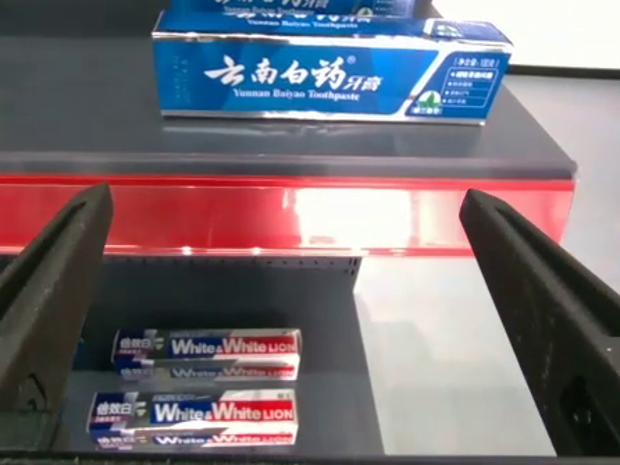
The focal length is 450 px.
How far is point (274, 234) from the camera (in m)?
0.23
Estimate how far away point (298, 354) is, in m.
0.56
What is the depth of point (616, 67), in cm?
270.9
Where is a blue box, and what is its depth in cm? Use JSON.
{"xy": [323, 67], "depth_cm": 23.0}
